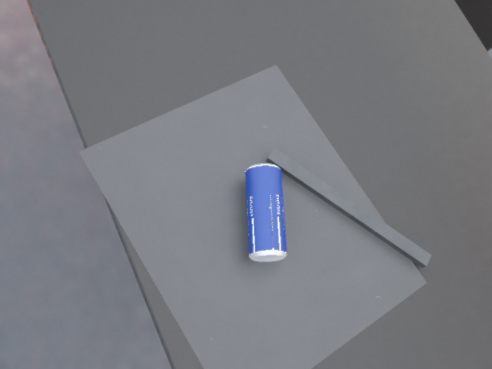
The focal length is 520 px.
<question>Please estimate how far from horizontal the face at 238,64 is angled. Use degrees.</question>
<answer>0</answer>
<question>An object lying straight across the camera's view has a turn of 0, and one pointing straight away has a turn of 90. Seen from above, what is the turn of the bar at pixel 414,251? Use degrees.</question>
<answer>32</answer>
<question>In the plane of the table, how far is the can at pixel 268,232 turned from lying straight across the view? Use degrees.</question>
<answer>88</answer>
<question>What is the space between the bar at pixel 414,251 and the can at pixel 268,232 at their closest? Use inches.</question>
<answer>0.7</answer>
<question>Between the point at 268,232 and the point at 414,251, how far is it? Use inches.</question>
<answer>9.7</answer>
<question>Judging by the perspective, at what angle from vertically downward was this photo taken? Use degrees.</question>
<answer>25</answer>
